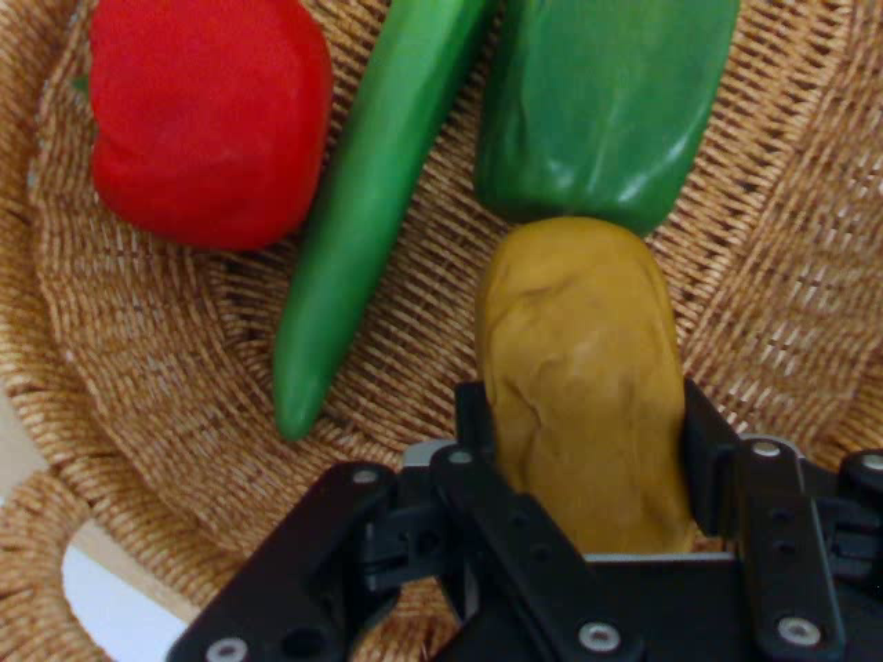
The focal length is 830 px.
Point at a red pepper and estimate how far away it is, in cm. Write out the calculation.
Position in the image: (209, 117)
Endpoints: (97, 125), (327, 125)
Size in the image = 327 - 97 = 230 px
Physical size: about 6.1 cm
Depth = focal length * physical size / size in the image = 830 * 6.1 / 230 = 22.0 cm
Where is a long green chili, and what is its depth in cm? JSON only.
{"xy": [362, 208], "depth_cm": 25.9}
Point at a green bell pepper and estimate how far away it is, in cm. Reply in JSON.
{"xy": [600, 98], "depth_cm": 23.4}
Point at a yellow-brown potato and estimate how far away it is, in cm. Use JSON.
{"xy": [585, 388], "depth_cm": 17.4}
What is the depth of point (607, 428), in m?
0.173
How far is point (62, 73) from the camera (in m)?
0.256
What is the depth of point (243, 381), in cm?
29.2
